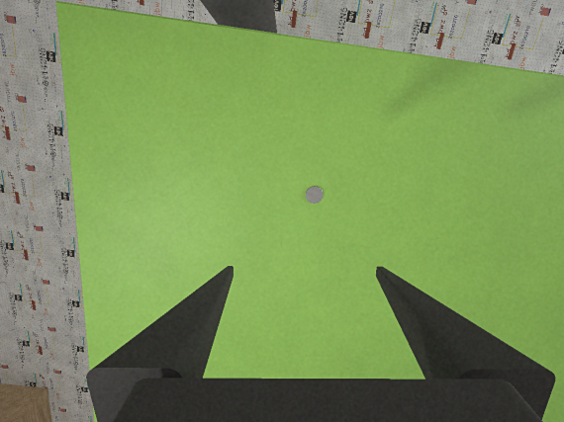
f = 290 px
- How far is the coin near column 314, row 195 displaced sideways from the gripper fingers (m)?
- 0.019 metres to the right or so.
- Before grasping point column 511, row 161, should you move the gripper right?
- yep
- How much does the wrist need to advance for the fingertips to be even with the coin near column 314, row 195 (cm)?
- I'd say 15.7 centimetres.
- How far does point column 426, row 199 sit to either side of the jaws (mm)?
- Roughly 145 millimetres to the right for point column 426, row 199.
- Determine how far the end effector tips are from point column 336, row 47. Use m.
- The fingertips are 0.223 metres from point column 336, row 47.
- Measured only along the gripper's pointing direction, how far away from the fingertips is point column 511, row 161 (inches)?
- Around 6.3 inches forward.
